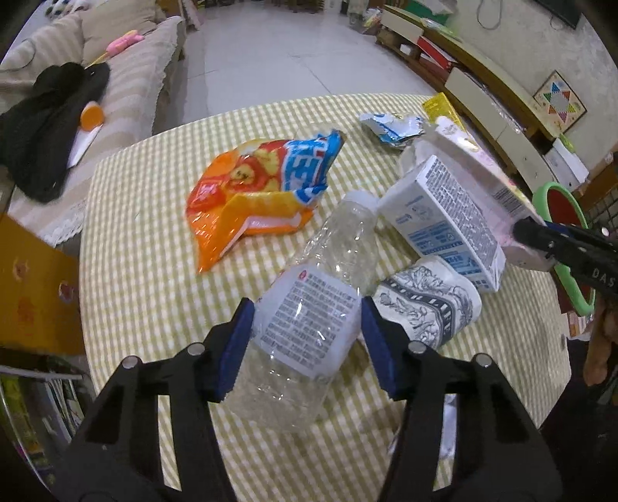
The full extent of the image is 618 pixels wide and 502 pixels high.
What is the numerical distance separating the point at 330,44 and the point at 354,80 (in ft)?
2.050

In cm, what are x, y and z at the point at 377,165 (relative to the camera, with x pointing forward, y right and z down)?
(22.8, 7.1, -7.8)

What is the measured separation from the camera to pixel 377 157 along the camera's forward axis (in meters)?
0.233

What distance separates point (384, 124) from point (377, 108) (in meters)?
0.091

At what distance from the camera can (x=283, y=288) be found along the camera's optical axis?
12.1cm

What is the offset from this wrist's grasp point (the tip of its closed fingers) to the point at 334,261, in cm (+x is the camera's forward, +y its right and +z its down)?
(0.5, 1.5, -2.4)

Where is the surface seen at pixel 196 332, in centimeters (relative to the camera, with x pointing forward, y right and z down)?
(15.2, -8.2, 6.7)

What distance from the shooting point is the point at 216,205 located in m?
0.163

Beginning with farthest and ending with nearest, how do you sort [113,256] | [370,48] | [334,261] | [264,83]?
[370,48]
[264,83]
[113,256]
[334,261]

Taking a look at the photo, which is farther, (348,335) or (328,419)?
(328,419)

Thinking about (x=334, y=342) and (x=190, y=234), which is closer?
(x=334, y=342)

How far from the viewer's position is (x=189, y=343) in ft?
0.488

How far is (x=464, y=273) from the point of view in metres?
0.150

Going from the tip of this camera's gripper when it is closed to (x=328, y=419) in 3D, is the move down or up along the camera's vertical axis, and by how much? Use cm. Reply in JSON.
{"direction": "down", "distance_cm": 9.3}

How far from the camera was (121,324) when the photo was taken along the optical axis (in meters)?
0.144

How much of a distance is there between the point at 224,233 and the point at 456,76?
154.1 centimetres

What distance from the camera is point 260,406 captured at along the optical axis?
0.104m

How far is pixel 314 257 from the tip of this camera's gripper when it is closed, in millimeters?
27

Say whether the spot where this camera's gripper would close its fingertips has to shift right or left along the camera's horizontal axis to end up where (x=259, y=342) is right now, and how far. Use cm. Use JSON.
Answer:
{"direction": "left", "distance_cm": 2.4}

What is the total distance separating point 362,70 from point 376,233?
1.448 meters

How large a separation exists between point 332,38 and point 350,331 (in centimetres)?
211.7

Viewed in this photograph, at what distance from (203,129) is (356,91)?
108.3 cm

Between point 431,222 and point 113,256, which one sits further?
point 113,256

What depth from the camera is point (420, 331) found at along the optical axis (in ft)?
0.414

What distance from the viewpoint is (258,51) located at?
46.88 inches

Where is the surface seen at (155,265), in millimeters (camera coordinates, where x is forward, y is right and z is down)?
(169, -127, 19)

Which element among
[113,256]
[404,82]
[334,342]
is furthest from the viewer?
[404,82]
